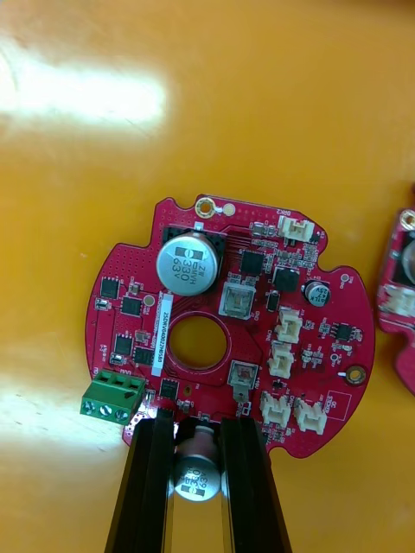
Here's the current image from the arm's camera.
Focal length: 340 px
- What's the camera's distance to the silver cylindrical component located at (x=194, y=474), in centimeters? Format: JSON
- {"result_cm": 9.3}
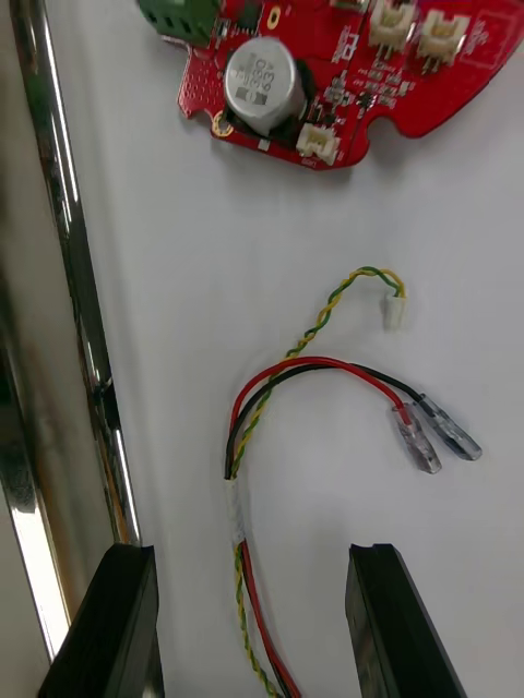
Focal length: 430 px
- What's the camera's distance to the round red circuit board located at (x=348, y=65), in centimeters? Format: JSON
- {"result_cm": 9.7}
